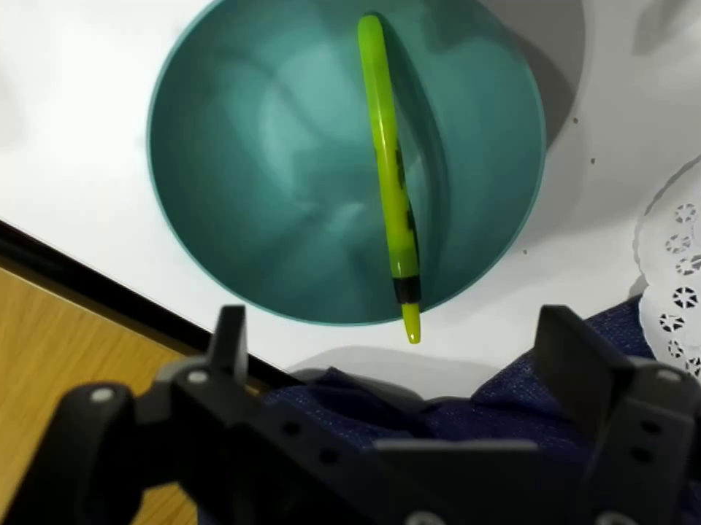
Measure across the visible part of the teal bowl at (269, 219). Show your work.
True span: about 16.9 cm
Edges: (150, 171), (542, 171)
Span in the image = 542 - 150 = 392 px
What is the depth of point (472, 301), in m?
0.35
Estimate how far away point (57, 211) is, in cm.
33.3
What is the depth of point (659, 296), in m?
0.32
